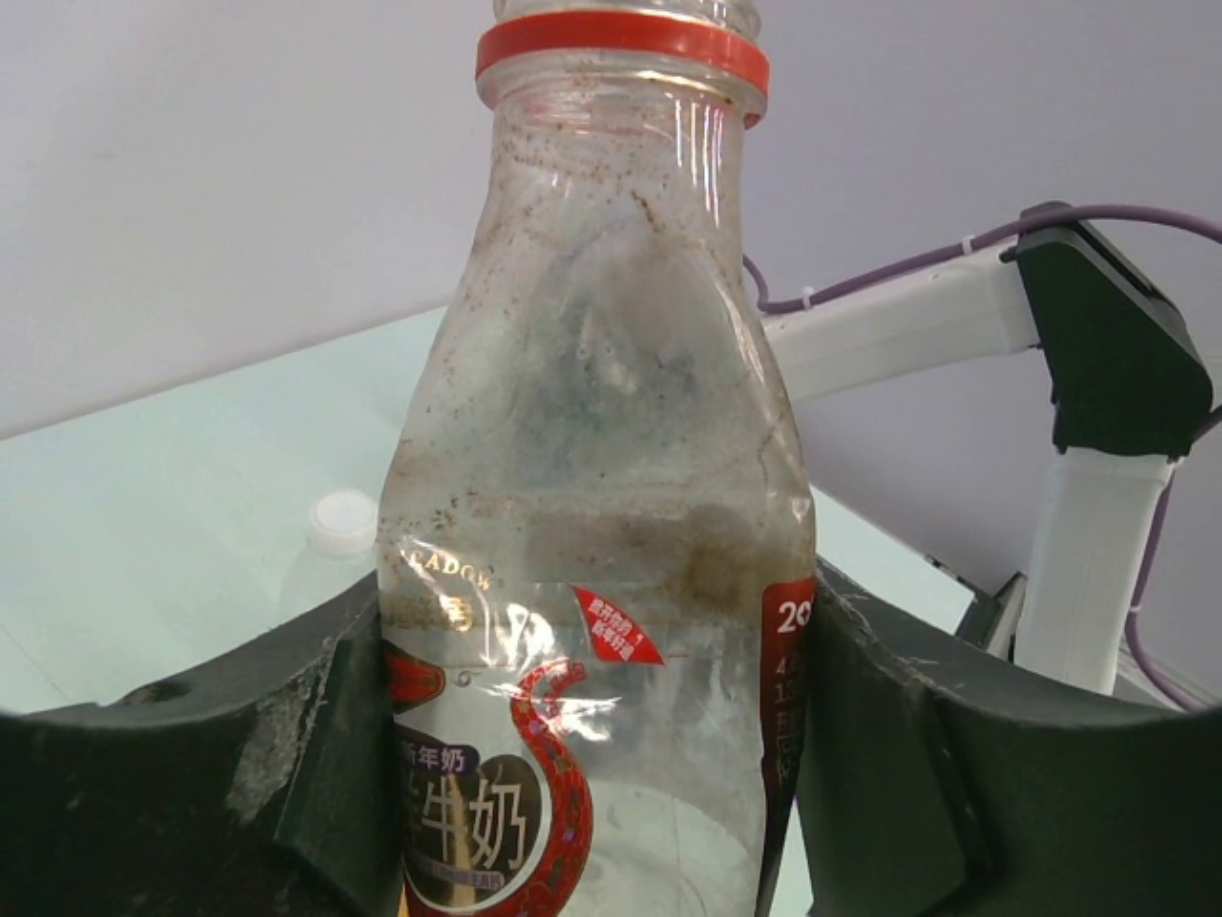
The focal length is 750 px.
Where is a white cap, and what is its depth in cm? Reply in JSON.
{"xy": [344, 520], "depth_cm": 35.9}
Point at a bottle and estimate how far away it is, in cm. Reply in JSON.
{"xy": [592, 478], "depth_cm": 9.8}
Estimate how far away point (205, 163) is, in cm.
62.5
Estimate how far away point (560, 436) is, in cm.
9.9
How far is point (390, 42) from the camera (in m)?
0.70
